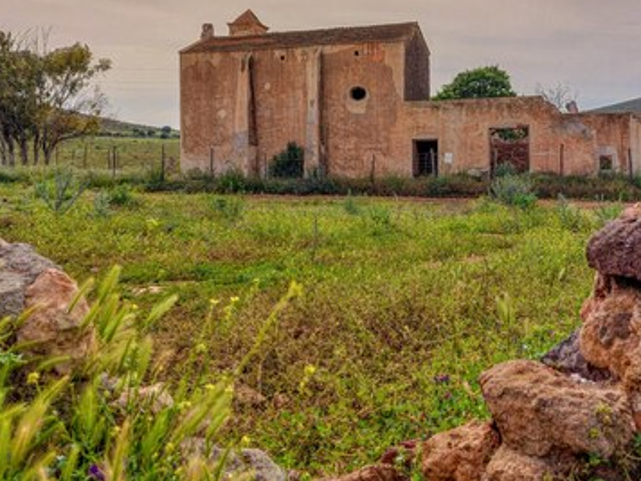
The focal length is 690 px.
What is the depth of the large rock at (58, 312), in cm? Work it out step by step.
Opposite edges: (53, 266), (53, 356)
Actual size: about 31.5 cm
Size in the image = 356 - 266 = 90 px
Distance = focal length * actual size / size in the image = 690 * 31.5 / 90 = 241.5 cm
